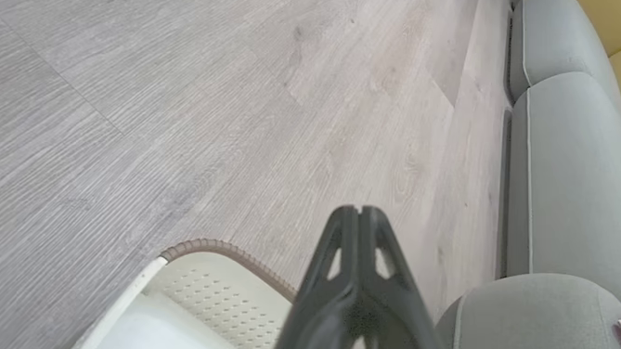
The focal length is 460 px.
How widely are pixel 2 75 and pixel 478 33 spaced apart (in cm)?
188.4

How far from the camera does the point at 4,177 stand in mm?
486

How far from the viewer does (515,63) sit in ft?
6.52

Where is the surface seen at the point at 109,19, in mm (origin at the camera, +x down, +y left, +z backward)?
(-212, 271, -645)

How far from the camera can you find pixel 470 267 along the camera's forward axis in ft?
3.53

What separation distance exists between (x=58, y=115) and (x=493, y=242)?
107.5 cm

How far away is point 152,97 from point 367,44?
0.66 metres

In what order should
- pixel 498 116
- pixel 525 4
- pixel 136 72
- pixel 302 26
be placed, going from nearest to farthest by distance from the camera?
1. pixel 136 72
2. pixel 302 26
3. pixel 498 116
4. pixel 525 4

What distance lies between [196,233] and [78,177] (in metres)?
0.15

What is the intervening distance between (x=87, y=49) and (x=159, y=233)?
25.2 centimetres

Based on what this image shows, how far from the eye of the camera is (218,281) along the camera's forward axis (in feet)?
1.51

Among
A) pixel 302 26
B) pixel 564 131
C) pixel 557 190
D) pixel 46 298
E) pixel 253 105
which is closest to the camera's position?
pixel 46 298

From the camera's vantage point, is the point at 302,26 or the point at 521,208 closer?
the point at 302,26

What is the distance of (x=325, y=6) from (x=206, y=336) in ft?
2.71

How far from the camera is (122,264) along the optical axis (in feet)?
1.74

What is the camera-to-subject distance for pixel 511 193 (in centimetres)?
135.1

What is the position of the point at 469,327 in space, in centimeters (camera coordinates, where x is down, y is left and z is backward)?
(24.5, -25.2, -70.3)

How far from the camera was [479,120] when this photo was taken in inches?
60.05

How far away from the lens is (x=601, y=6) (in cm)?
250.3

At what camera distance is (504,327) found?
65.8 cm

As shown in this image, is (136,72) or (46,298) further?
(136,72)

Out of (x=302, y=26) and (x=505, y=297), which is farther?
(x=302, y=26)

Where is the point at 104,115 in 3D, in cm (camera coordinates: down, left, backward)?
(-7.3, 25.0, -58.5)
